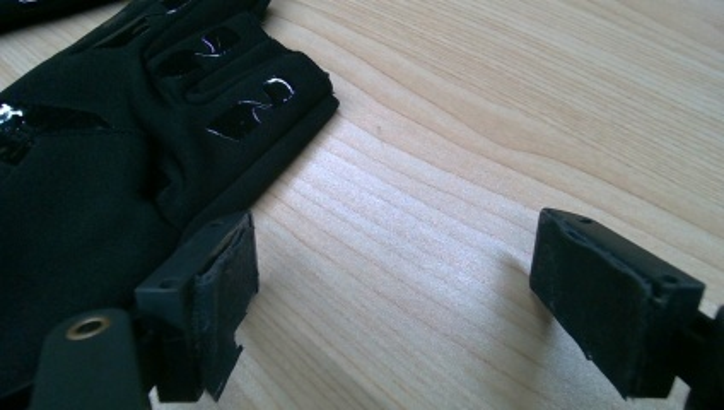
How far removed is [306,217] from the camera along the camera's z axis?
0.372 ft

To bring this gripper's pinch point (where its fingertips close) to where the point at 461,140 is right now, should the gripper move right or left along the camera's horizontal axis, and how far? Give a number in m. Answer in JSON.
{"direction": "right", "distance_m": 0.026}

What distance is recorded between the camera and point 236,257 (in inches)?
2.95

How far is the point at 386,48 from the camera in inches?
5.96

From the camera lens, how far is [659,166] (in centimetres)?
12.2

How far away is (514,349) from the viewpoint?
0.311 feet

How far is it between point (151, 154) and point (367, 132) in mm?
70

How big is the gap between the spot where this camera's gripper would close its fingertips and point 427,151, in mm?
31

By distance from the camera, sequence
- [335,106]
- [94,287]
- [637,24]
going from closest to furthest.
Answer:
[94,287] → [335,106] → [637,24]

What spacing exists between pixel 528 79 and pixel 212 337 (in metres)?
0.14

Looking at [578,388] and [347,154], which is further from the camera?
[347,154]

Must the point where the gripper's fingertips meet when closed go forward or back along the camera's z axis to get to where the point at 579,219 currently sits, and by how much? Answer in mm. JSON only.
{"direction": "back", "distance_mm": 32}

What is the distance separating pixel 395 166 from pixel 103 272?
86 millimetres

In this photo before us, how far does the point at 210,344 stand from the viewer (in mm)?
63

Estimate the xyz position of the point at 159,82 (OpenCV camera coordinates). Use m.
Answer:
(-0.069, -0.042, 0.127)

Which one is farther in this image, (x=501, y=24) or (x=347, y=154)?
(x=501, y=24)

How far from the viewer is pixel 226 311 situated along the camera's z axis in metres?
0.07

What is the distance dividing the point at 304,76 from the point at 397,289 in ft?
0.26

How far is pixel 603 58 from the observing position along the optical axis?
14.8 cm

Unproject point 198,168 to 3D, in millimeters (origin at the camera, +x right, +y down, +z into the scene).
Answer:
(-47, -11, 108)

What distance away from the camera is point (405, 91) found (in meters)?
0.14

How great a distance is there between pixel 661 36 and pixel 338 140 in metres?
0.14

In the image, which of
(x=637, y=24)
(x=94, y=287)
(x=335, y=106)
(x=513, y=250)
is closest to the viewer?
(x=94, y=287)

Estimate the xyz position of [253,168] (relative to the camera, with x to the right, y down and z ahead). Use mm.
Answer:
(-35, -12, 119)

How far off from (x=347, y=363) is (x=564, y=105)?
0.386ft

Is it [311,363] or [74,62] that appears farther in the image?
[74,62]

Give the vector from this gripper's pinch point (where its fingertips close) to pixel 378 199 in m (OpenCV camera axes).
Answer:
(-0.004, -0.008, 0.004)
